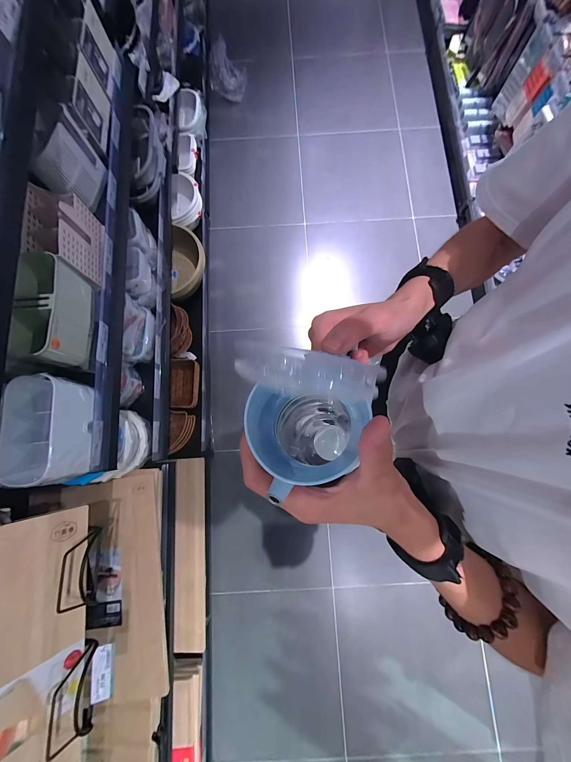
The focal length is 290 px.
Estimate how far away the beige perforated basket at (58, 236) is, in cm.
65.1
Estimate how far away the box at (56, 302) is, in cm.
59.6
